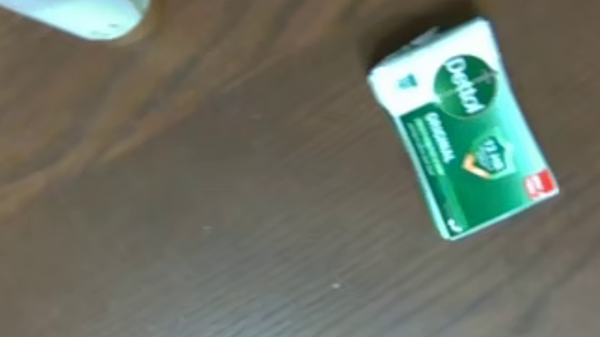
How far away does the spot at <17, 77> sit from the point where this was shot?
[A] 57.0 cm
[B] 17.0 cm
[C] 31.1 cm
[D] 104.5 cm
C
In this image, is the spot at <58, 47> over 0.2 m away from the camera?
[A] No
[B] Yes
B
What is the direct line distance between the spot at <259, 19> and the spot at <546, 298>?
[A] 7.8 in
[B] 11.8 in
A
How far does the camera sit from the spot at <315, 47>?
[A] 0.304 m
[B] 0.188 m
A
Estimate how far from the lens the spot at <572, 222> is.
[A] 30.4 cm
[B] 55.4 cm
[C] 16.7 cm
A
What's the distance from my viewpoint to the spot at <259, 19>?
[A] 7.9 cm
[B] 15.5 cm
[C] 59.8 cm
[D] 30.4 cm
D
